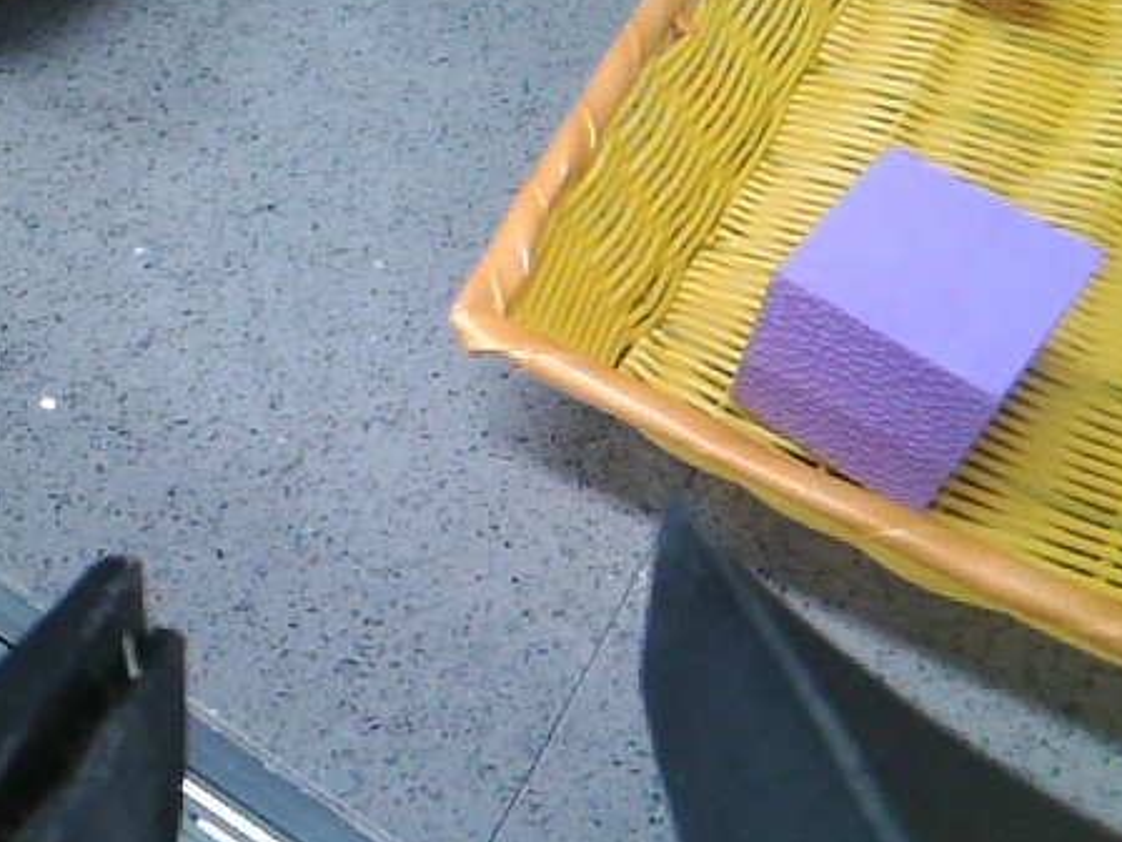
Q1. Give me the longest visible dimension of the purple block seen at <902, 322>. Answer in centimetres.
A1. 8.1 centimetres

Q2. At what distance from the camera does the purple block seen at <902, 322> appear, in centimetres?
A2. 30.1 centimetres

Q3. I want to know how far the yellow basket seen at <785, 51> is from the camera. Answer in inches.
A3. 16.9 inches

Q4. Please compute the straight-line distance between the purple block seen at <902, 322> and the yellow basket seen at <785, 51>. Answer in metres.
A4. 0.158 metres

